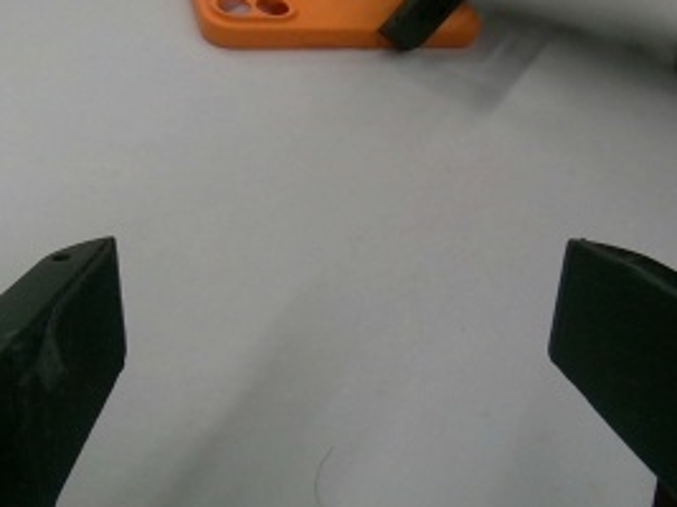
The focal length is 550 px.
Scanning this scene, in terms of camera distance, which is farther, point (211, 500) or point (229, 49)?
point (229, 49)

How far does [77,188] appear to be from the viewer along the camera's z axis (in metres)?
0.188

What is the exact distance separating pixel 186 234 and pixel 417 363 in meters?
0.089

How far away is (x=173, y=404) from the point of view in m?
0.150

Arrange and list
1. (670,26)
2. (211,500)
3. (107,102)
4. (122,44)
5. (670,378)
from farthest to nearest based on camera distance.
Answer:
1. (670,26)
2. (122,44)
3. (107,102)
4. (211,500)
5. (670,378)

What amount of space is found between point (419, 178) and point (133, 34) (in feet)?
0.493

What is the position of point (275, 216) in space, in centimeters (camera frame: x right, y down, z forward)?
(-2.4, -1.4, 20.3)

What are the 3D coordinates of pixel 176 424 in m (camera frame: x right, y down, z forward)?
(-0.045, 0.047, 0.147)

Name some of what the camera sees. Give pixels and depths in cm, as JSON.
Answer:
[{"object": "case", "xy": [315, 21], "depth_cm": 27.2}]

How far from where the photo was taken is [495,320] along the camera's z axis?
0.198 m

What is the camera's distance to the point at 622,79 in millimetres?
324

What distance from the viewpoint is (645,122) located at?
302 mm

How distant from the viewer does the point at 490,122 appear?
0.889 feet

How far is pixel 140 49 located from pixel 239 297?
5.56 inches

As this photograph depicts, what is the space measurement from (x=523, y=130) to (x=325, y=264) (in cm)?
13.7

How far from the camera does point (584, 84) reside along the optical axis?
0.313 m

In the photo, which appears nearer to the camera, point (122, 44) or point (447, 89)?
point (122, 44)

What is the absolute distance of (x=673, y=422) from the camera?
80mm
